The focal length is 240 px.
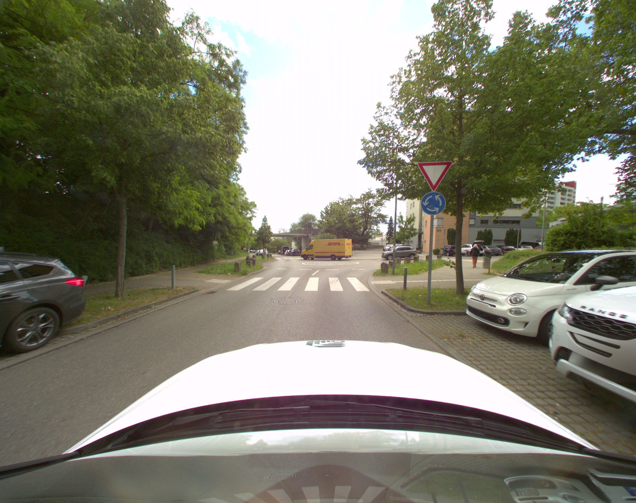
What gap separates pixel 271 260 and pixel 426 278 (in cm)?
1987

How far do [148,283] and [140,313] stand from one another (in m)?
4.25

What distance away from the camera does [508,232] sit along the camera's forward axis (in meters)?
37.3

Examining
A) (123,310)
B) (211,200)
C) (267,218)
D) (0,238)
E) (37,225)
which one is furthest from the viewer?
(267,218)

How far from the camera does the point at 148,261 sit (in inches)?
458

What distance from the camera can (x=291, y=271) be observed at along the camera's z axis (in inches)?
630

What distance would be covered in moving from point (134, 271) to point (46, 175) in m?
5.78

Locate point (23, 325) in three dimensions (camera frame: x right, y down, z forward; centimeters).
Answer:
(-435, 108, 346)

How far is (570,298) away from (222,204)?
15.7 metres

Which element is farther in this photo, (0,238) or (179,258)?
(179,258)

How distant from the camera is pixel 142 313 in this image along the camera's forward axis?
5551 millimetres

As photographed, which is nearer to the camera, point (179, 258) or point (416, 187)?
point (416, 187)

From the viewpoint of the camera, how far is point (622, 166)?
9.28 m

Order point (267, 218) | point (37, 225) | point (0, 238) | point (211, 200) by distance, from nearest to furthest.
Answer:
point (0, 238) → point (37, 225) → point (211, 200) → point (267, 218)

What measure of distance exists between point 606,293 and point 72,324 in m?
7.69

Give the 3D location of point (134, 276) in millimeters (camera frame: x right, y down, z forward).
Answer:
(-8457, 1182, 10692)

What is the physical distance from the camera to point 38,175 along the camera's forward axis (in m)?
5.69

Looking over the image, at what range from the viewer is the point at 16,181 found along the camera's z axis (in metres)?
5.34

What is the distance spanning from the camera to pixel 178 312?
19.0 ft

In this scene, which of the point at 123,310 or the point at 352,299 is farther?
the point at 352,299

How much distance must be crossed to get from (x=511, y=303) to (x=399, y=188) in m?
4.78

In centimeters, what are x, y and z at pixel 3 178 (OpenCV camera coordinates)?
(-688, -153, 513)

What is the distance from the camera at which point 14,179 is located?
5.37 meters
